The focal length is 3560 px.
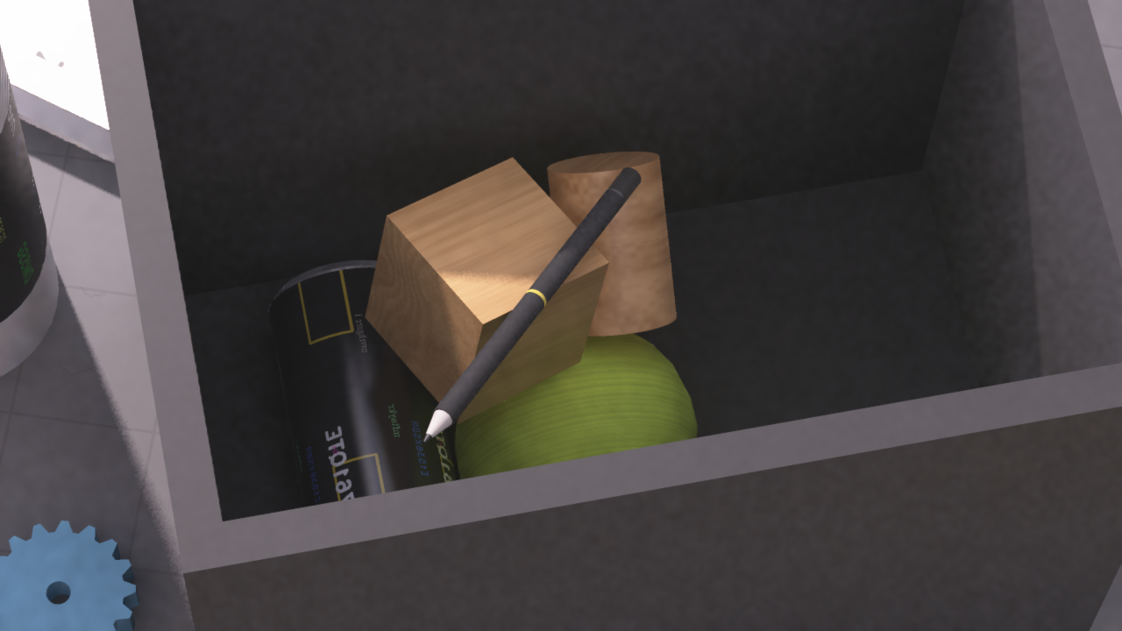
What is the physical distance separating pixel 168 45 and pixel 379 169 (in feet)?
0.418

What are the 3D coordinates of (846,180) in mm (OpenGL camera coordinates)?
(104, 50, -1303)

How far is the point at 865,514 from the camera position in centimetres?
107.5

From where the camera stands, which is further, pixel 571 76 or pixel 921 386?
pixel 921 386

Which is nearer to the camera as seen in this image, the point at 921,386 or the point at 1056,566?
the point at 1056,566

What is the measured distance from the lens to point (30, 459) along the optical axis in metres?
1.257

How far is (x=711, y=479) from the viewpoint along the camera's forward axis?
1.023 metres

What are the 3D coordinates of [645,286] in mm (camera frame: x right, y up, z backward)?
(28, 10, -1178)

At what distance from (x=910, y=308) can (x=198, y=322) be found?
256 mm

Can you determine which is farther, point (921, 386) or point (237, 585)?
point (921, 386)

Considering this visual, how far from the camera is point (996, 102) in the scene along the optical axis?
1174 millimetres

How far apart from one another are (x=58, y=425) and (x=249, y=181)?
0.123m

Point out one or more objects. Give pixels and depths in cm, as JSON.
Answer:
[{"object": "cube", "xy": [477, 282], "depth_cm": 113.1}, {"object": "pen", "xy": [532, 302], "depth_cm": 111.6}]

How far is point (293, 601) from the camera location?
1.046 m

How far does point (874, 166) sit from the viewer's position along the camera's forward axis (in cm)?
129.7

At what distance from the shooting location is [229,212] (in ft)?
4.026

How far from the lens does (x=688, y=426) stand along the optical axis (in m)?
1.202

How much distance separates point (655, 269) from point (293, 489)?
0.163 metres
